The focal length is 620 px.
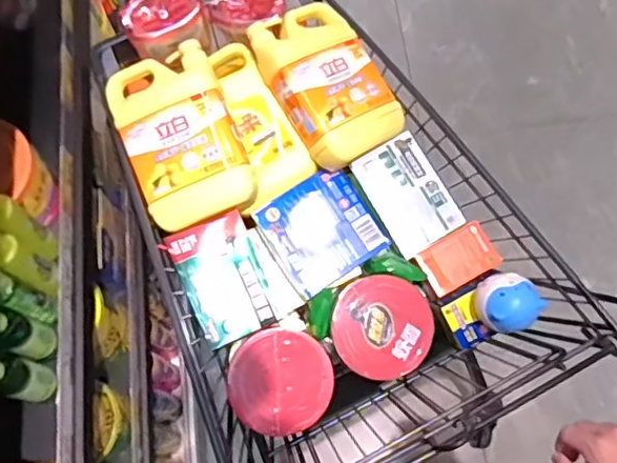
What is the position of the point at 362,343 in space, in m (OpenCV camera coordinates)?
(0.071, 0.147, 0.813)

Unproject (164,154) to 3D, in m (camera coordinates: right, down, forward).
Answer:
(-0.184, -0.099, 0.803)

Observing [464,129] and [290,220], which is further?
[464,129]

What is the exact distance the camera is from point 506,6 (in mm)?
1914

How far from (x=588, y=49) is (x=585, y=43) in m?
0.021

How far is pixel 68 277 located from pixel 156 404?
0.530 m

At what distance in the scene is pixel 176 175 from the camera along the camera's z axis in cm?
80.7

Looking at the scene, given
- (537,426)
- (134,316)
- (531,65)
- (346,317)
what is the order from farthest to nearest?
(531,65) > (537,426) > (134,316) > (346,317)

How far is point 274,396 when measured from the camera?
31.98 inches

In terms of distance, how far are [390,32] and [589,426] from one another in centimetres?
150.6

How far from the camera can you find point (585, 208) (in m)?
1.710

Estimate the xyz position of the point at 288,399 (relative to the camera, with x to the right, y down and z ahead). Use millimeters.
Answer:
(-26, 219, 813)

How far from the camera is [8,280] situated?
2.137 feet

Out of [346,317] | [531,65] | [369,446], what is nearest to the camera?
[346,317]

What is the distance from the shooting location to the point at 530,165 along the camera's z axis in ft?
5.856

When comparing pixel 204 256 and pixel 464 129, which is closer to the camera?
pixel 204 256

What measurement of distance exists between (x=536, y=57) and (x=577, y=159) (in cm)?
33.0

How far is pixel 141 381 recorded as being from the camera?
1.012 meters

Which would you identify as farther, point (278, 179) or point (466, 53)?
point (466, 53)

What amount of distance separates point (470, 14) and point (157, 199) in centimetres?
135.4

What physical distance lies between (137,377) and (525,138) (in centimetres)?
130.4

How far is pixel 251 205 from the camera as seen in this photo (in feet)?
2.850

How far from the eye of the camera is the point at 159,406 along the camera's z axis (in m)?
1.230
